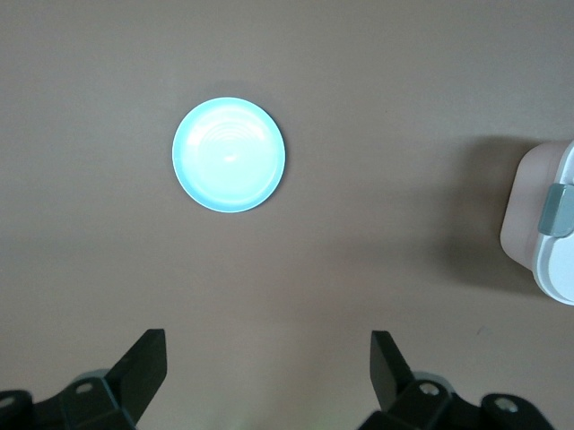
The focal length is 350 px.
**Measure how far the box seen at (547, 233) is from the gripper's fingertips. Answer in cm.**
42.8

